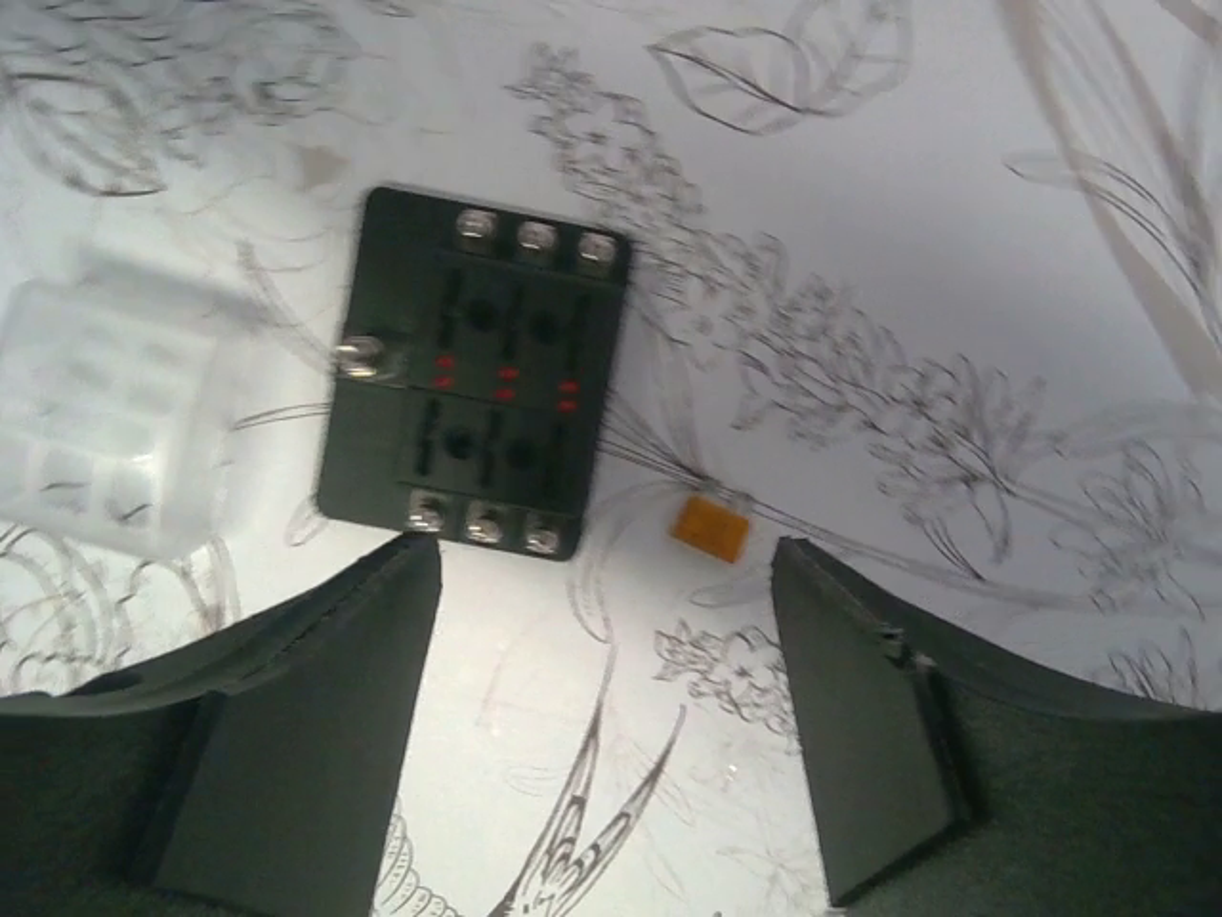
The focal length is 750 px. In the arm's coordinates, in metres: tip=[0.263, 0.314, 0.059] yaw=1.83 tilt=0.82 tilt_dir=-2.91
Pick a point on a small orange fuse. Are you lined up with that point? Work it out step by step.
Small orange fuse: pixel (711, 526)
Where the gripper would land, going straight down: (591, 520)
Error right in the image ≈ 0.031 m
Error up in the image ≈ -0.001 m
Image right, in the arm's axes = (cos(yaw), sin(yaw)) = (cos(1.83), sin(1.83)) = (-0.256, 0.967)
Image up, in the arm's axes = (-sin(yaw), cos(yaw)) = (-0.967, -0.256)
Move = error right × image right + error up × image up = 0.031 × (-0.256, 0.967) + (-0.001) × (-0.967, -0.256) = (-0.007, 0.030) m
New position = tip + move = (0.263, 0.314) + (-0.007, 0.030) = (0.256, 0.344) m
Length of the move = √((-0.007)² + 0.030²) = 0.031 m
Lined up (within 0.02 m)? 0.031 ≥ 0.02, so no
